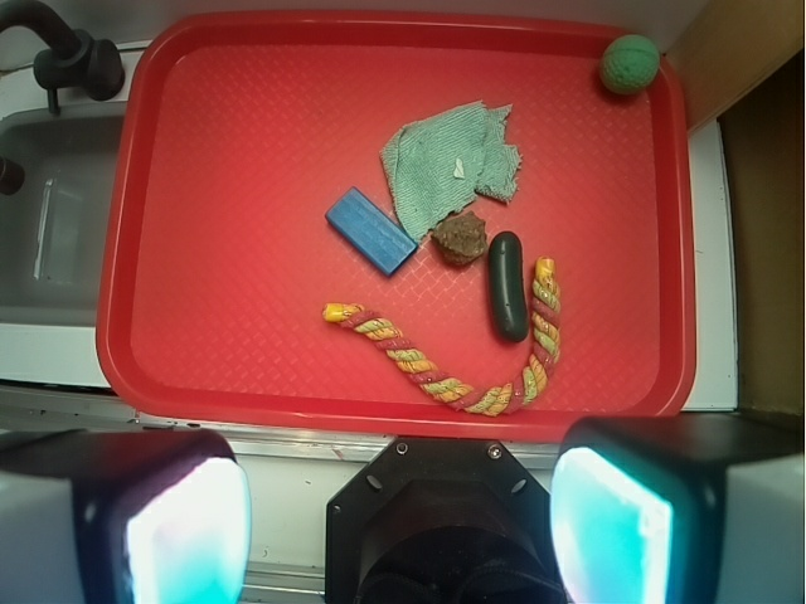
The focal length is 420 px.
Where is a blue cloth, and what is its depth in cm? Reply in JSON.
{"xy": [443, 166], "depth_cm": 28.9}
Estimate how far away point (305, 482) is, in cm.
28.4
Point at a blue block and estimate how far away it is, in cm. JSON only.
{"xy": [372, 230], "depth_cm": 28.5}
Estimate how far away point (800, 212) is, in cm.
22.7
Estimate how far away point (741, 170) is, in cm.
28.3
